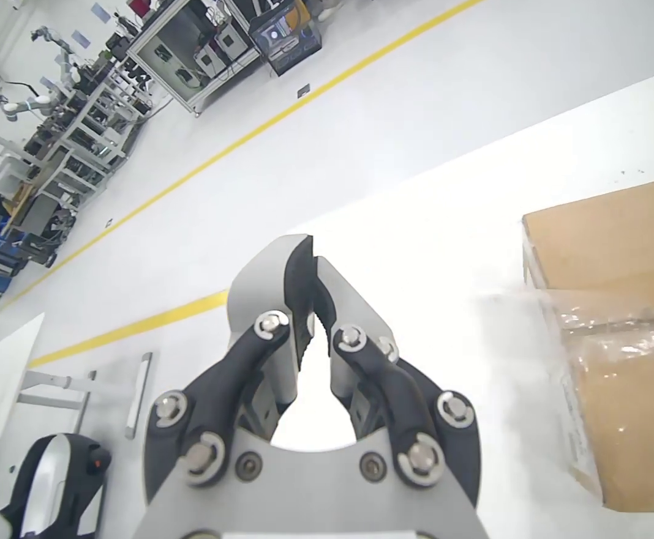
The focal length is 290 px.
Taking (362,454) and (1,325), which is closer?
(362,454)

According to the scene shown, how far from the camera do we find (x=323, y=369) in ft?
1.654

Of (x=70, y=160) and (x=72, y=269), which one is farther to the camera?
(x=70, y=160)

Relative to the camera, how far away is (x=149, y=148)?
3.551m

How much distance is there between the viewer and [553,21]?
4.172 feet

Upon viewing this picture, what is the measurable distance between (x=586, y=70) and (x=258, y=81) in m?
2.496

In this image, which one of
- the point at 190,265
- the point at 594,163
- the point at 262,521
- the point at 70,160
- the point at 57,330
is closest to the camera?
the point at 262,521

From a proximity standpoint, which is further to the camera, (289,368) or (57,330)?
(57,330)

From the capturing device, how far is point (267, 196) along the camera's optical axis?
184.8 centimetres

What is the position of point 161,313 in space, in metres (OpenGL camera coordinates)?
(-1.115, -0.298, -1.917)

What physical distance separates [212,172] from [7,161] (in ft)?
12.524

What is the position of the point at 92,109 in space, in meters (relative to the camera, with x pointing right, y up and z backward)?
(-3.317, 2.262, -3.746)

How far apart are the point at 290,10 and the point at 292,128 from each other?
1006 mm

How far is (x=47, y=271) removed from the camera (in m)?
3.795

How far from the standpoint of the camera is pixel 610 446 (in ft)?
0.650

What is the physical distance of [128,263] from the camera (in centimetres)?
249.3

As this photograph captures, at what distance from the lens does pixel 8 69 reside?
373.8 centimetres

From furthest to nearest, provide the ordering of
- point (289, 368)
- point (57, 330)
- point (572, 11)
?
point (57, 330) → point (572, 11) → point (289, 368)

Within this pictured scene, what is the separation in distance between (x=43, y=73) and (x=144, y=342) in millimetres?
5261

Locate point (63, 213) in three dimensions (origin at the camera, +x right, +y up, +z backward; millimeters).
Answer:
(-3947, 836, -4031)

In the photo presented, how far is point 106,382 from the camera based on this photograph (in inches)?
75.29

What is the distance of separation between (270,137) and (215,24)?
1.843 meters

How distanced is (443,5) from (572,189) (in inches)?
80.47
